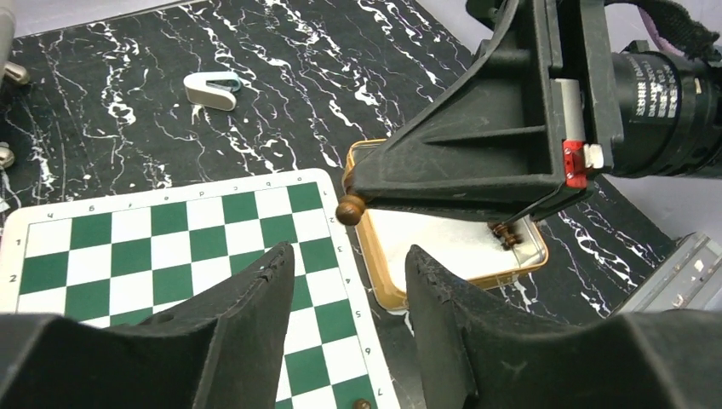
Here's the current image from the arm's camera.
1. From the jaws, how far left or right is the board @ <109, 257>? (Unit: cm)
24.0 cm left
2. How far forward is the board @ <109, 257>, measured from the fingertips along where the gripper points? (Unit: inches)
Approx. 4.4 in
